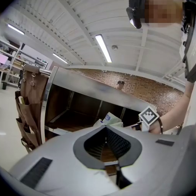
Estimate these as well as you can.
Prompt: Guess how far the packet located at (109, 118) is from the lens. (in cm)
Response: Estimated at 24.7 cm.

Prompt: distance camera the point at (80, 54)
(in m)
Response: I'd estimate 2.102 m.

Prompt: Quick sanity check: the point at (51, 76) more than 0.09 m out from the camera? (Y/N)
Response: Y.

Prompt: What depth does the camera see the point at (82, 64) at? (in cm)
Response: It's 255.3 cm away.

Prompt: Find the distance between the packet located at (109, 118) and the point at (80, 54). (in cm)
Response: I'd say 281.0 cm.

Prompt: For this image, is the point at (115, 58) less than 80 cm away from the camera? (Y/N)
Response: N.

